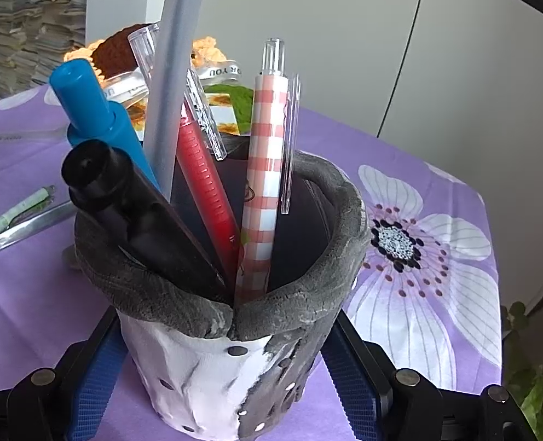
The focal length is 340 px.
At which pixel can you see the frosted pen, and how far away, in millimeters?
[175,65], 69 millimeters

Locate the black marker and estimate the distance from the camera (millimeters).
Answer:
(129, 208), 59 millimeters

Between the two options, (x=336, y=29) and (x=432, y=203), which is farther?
(x=336, y=29)

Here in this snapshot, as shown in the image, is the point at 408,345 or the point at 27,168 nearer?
the point at 408,345

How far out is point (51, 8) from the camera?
79.9 cm

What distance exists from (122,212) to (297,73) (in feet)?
2.086

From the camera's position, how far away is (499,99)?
478 millimetres

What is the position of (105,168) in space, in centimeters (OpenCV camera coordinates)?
(-2.8, -0.9, 5.2)

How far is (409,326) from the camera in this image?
0.191 metres

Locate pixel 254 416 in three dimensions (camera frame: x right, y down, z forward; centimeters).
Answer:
(-0.4, 6.4, 9.7)

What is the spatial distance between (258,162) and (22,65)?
4.946ft

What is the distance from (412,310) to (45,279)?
0.730ft

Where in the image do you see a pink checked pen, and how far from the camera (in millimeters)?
(262, 175), 89 millimeters

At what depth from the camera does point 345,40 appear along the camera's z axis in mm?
549

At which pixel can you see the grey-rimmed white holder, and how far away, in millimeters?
(204, 372), 76 millimeters

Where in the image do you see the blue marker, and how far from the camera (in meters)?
[96, 116], 0.058 meters

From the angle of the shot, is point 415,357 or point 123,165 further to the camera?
point 415,357

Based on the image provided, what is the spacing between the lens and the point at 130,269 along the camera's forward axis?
0.225ft

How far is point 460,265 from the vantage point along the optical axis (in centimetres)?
25.1

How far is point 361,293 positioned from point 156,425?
14.1 cm

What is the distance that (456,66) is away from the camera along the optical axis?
1.596 feet

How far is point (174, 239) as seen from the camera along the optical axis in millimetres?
68
